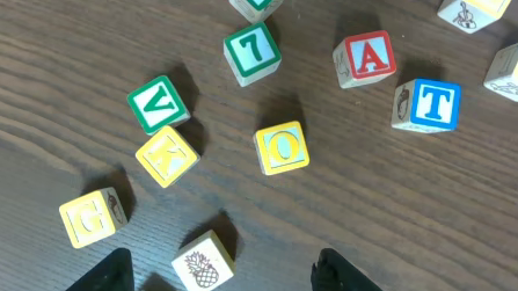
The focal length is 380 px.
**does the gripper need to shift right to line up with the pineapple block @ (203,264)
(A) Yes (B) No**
(B)

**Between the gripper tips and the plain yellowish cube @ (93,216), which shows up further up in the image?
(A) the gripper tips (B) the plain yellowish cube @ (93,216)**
(B)

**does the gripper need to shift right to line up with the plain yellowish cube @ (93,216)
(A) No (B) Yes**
(A)

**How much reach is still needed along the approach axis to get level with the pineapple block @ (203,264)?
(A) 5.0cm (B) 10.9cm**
(B)

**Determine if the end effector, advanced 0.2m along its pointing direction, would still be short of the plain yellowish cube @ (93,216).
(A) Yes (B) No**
(B)

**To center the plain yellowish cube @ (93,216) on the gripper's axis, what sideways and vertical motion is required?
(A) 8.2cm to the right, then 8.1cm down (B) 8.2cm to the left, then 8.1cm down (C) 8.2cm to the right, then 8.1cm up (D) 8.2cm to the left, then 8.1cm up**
(B)

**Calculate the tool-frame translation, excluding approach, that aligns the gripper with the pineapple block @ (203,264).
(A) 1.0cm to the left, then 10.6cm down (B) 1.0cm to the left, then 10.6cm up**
(A)

